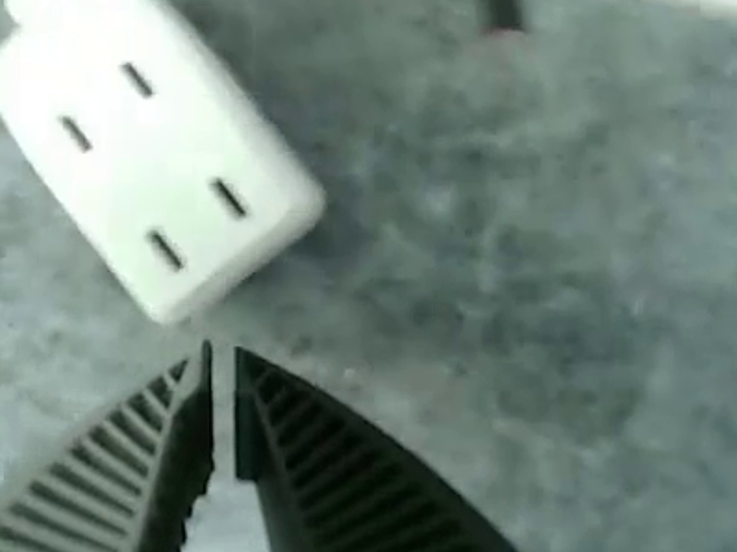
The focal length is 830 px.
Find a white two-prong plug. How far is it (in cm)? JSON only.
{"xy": [132, 121], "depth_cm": 12.1}
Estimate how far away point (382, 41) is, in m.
0.13
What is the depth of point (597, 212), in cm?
13.0
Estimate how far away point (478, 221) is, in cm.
13.3
